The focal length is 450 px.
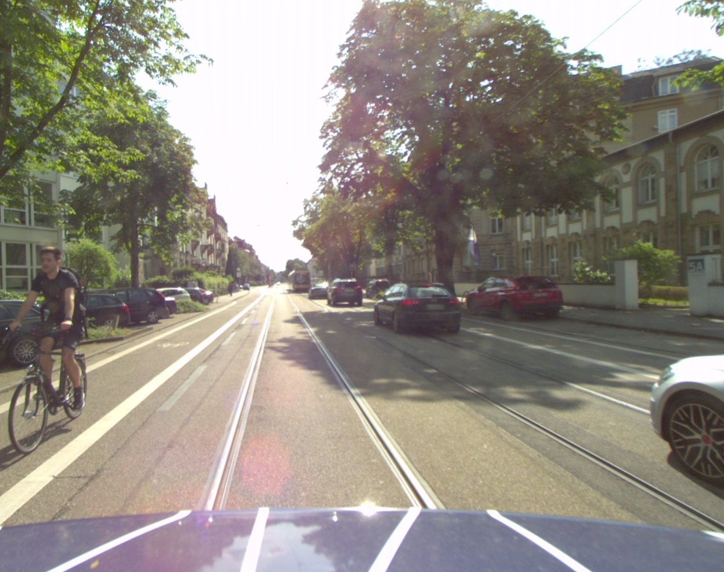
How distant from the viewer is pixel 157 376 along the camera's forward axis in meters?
7.68

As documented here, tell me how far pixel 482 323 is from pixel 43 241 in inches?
913

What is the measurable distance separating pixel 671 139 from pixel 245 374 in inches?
978

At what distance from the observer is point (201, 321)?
62.6 feet

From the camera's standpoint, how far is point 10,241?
20383 millimetres

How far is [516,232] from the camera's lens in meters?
38.9

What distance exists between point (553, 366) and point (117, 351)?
10.0 m

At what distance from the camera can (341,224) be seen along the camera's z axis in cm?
5127

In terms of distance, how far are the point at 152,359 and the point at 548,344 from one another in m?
9.72

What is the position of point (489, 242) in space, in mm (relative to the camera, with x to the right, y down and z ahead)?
(11867, -4305, 48399)

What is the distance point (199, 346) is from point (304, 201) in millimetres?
61169

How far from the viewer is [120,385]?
6992 mm

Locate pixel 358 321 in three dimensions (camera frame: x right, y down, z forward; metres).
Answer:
(-0.33, 1.42, 18.05)

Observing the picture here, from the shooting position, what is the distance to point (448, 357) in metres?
9.99

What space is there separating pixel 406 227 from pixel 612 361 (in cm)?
2567

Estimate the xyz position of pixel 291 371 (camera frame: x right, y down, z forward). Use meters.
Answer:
(-1.38, 1.59, 8.21)

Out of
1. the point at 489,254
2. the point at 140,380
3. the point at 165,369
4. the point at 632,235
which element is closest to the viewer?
the point at 140,380

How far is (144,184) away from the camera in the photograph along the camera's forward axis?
22.9 meters

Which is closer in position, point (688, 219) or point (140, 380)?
point (140, 380)

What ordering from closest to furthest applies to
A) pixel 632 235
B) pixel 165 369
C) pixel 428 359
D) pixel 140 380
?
pixel 140 380, pixel 165 369, pixel 428 359, pixel 632 235

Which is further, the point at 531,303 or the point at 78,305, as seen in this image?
the point at 531,303

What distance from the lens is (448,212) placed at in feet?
79.6

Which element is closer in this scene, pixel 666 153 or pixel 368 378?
pixel 368 378
